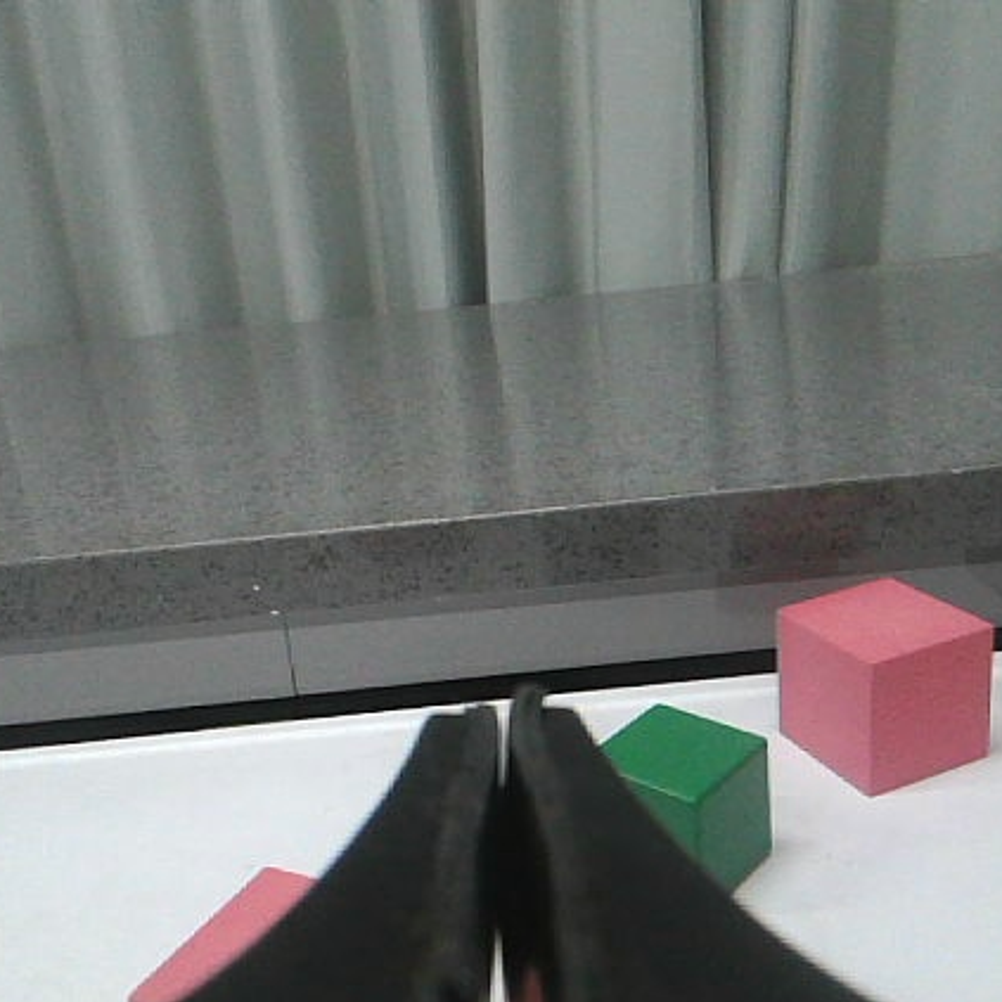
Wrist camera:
How broad is the pink block near 884,664?
1: 6 inches 2: 3 inches
2

please estimate depth for the pink block near 884,664
1: 8 inches 2: 17 inches 3: 4 inches
2

